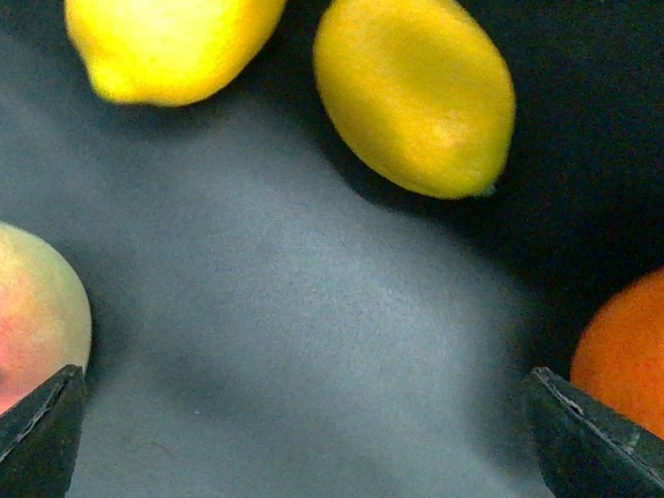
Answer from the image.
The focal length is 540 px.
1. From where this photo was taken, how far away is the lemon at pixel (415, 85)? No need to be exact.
~16 centimetres
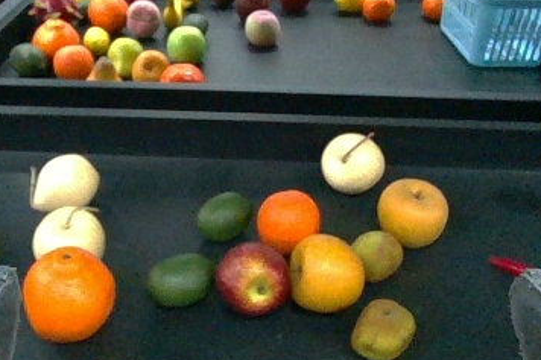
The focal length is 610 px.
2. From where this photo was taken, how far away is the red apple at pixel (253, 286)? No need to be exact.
~63 centimetres
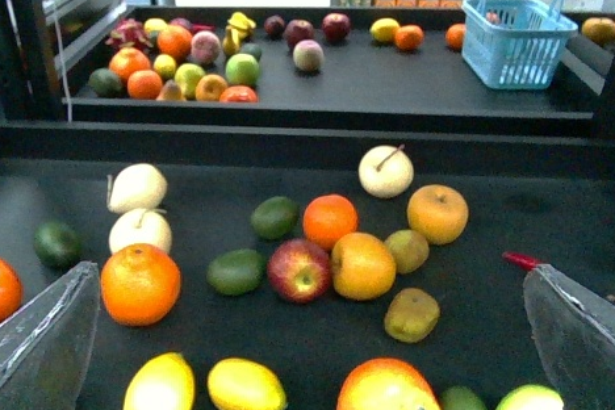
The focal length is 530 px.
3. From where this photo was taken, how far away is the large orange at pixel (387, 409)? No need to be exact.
~46 centimetres
